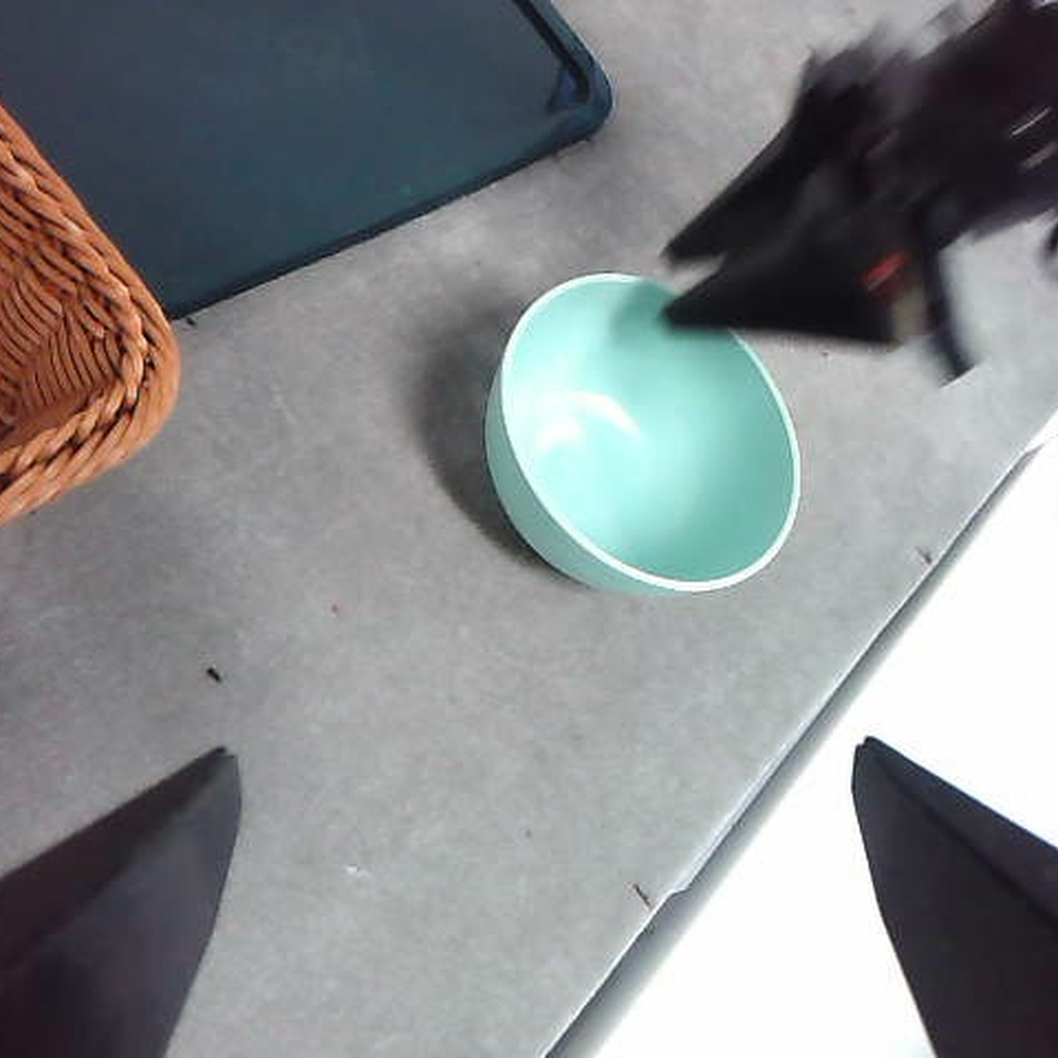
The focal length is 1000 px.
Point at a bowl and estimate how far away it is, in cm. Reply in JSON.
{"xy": [633, 497], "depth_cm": 39.4}
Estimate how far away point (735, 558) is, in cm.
35.2
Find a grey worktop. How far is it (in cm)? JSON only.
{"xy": [360, 730], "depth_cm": 31.7}
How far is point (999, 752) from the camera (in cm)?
44.0
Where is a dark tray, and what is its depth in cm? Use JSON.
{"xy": [272, 113], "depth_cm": 38.3}
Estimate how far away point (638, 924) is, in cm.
33.5
